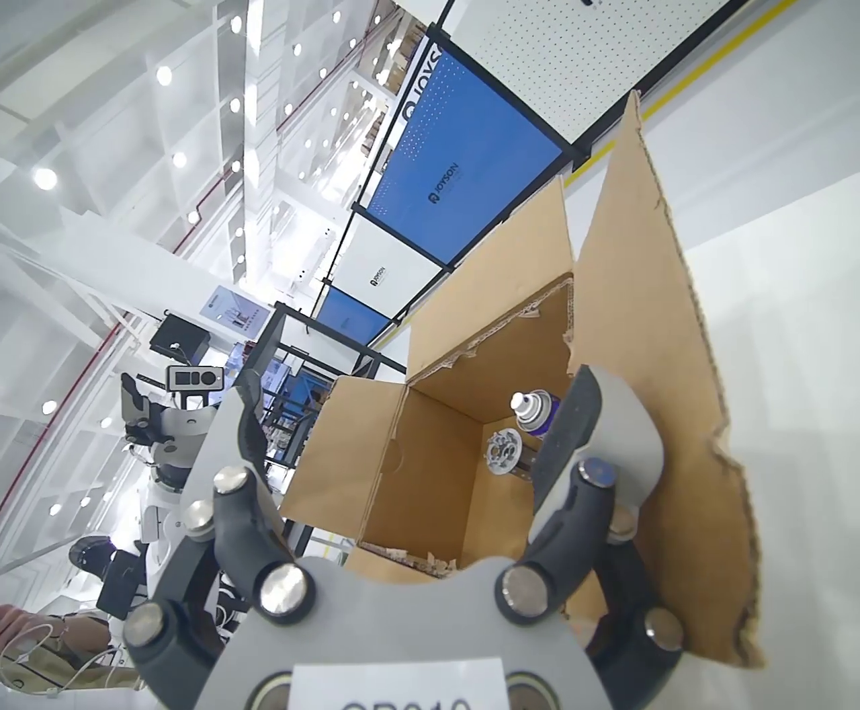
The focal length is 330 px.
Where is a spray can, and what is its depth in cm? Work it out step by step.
Position in the image: (535, 407)
Opposite edges: (522, 429), (542, 390)
Span in the image = sqrt((542 - 522)^2 + (429 - 390)^2) = 44 px
Actual span: about 4.0 cm
Depth = focal length * actual span / span in the image = 330 * 4.0 / 44 = 30.0 cm
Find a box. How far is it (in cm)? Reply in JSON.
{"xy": [392, 469], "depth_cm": 44.6}
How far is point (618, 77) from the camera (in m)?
1.673
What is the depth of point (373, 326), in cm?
388.0
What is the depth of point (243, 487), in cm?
7.5
